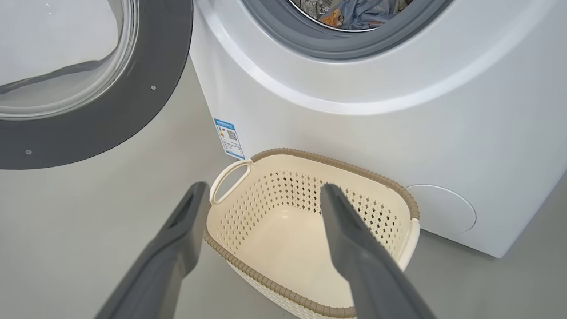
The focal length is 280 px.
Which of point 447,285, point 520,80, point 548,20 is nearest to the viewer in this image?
point 548,20

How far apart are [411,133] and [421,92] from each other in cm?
5.3

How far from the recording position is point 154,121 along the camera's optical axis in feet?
2.89

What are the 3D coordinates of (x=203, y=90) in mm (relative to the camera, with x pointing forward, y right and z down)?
(562, -164, -142)

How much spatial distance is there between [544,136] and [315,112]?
25.5 cm

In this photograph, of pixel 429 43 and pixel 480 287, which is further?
pixel 480 287

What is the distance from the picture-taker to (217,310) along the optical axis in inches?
16.69

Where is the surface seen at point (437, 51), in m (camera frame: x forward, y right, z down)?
(0.305, 0.163, -0.115)

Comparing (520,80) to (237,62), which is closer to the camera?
(520,80)

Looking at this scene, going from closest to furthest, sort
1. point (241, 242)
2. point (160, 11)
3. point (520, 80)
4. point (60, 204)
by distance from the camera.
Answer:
1. point (520, 80)
2. point (160, 11)
3. point (241, 242)
4. point (60, 204)

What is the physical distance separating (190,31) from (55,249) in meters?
0.53

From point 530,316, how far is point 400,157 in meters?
0.25

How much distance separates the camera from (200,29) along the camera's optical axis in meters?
0.45

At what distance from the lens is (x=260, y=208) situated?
52.2 centimetres

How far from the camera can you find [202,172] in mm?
667

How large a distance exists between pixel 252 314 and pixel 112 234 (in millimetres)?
348

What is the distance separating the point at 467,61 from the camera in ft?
0.96

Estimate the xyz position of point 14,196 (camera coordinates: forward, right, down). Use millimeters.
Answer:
(694, -738, 105)

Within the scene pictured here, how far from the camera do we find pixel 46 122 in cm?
34.2

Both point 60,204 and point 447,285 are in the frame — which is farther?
point 60,204

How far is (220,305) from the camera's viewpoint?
42.9 centimetres

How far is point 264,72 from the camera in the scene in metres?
0.46

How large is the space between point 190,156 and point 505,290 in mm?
655
